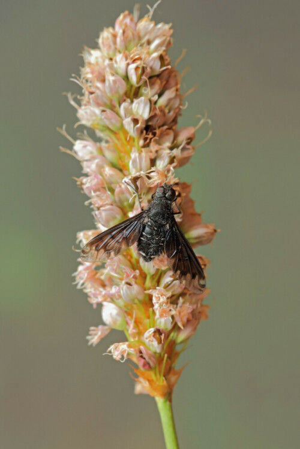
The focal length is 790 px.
What's the straight distance from the flower bud seen at (201, 234) over to the bee fly seen at (151, 239) (meters)? Reply in plain English.
Answer:
Just about 0.008 m.
Checking: how far is the surface at (117, 210) from the pink inflorescence seen at (144, 162) (meters)? Reply in plain English.
Answer:
It's about 0.007 m.
Please give distance of the surface at (134, 51) from the surface at (137, 126). (in meters) Reply in plain English.
Answer:
Just about 0.011 m.
Please report the distance between the lens and the bee fly seen at (151, 239). (in meters) Reply in plain English.
Answer:
0.099 m or so.
Camera distance of the surface at (139, 34) (meters)? Reply in plain English.
Answer:
0.106 m, roughly.
The pink inflorescence is how far from the camera (meters)? Reply in plain English.
Answer:
I'd say 0.099 m.
In this photo, does the flower bud seen at (201, 234) lie less than 0.05 m from the point the shot was taken from?
Answer:
no
